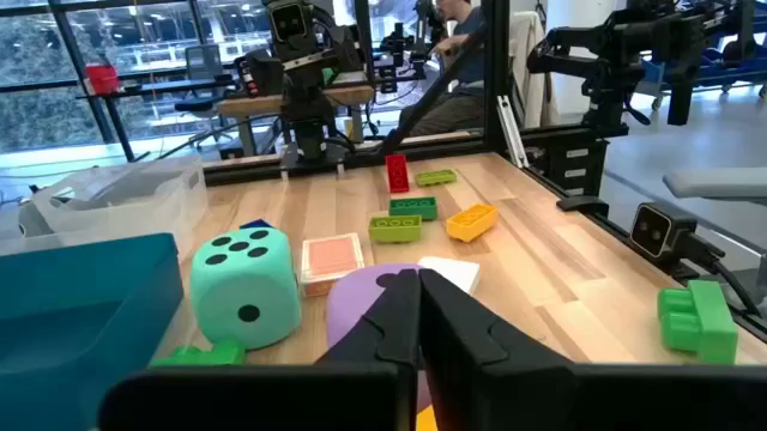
The horizontal offset in the image from the tool tip to the white block at pixel (459, 271) is 6.0cm to the right.
